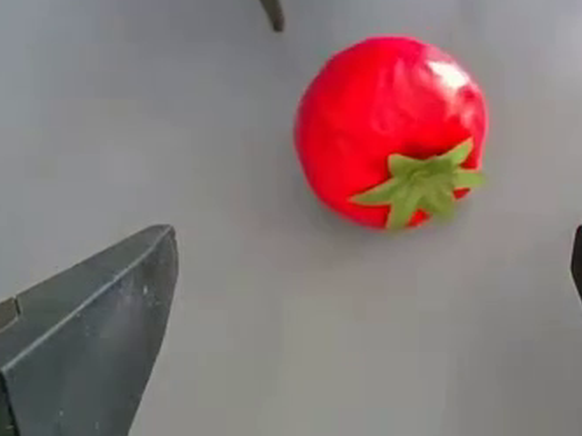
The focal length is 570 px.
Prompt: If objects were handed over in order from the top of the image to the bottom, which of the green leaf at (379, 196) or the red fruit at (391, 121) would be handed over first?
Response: the red fruit

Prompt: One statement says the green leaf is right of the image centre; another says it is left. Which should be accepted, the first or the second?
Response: the first

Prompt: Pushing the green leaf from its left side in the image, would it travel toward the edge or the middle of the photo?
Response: the edge

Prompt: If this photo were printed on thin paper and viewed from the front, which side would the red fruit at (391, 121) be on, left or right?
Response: right

